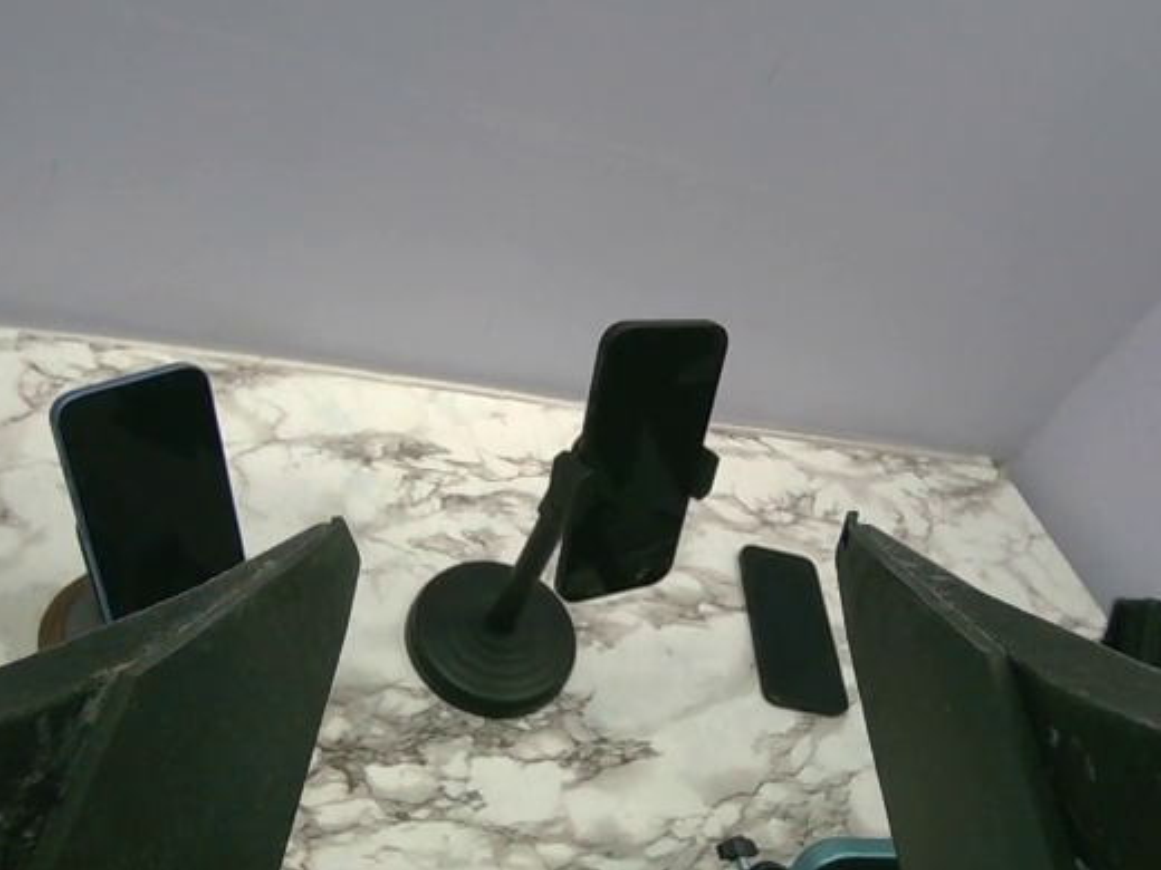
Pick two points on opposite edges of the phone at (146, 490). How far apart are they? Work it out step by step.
Actual size ≈ 7.0 cm
Edges: (74, 509), (225, 471)
Size in the image = √((225 − 74)² + (509 − 471)²) = 156 px
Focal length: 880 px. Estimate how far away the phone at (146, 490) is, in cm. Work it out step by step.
Distance from the camera = focal length × actual size / size in the image = 880 × 7.0 / 156 = 39.5 cm
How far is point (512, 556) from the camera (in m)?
0.64
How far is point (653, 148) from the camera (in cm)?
64.4
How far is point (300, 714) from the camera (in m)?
0.13
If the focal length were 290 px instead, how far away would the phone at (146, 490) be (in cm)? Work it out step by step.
Distance from the camera = focal length × actual size / size in the image = 290 × 7.0 / 156 = 13.0 cm
